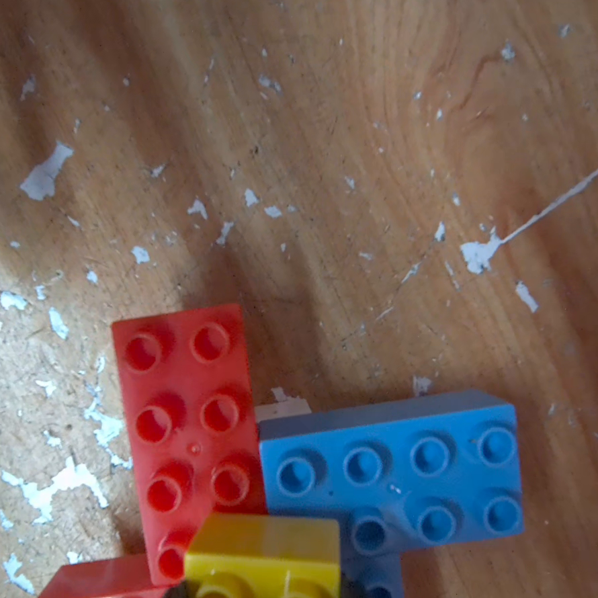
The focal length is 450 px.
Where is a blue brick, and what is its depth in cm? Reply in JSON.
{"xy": [410, 470], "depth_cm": 10.5}
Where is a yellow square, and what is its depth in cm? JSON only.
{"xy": [263, 565], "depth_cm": 8.5}
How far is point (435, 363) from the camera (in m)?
0.14
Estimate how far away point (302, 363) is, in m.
0.14
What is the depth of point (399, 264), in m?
0.14
